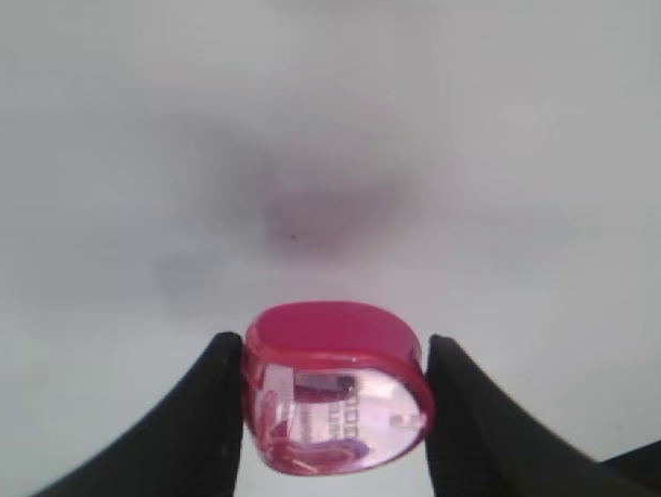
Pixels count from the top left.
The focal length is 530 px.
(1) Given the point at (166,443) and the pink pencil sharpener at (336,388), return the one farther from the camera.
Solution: the pink pencil sharpener at (336,388)
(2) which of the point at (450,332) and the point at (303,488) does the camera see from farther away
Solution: the point at (303,488)
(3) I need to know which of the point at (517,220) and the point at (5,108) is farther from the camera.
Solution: the point at (517,220)
